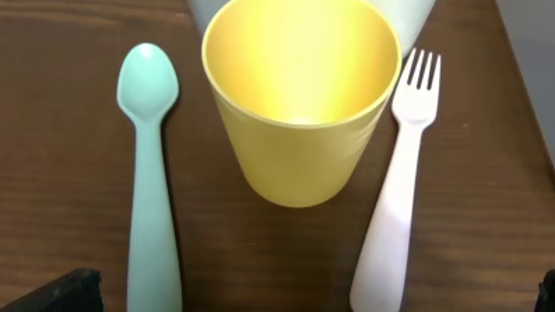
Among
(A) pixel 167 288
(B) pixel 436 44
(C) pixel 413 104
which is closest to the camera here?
(A) pixel 167 288

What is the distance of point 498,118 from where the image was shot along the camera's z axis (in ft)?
0.831

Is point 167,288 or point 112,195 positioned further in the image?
point 112,195

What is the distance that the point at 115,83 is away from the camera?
0.883ft

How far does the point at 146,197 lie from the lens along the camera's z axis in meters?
0.221

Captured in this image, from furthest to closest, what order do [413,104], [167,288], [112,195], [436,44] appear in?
[436,44] → [413,104] → [112,195] → [167,288]

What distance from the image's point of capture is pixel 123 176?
0.236 meters

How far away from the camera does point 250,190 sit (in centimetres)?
23.1

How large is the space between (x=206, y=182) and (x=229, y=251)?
3.9cm

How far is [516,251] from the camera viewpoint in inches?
8.30

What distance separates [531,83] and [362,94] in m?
0.117

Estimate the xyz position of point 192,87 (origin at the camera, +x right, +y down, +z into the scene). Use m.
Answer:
(-0.049, -0.040, 0.267)

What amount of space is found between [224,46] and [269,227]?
88 mm

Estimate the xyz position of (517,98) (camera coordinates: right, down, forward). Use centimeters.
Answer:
(14.5, -3.4, 26.2)

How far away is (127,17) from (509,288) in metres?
0.272

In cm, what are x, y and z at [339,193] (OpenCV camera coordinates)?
(3.1, 1.9, 22.9)

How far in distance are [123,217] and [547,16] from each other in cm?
23.5

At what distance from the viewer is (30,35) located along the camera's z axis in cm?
29.1

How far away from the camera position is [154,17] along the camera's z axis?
30.0 centimetres

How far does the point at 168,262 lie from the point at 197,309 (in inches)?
0.95

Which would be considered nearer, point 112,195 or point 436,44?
point 112,195

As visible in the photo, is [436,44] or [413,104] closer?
[413,104]

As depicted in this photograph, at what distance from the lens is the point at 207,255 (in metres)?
0.213
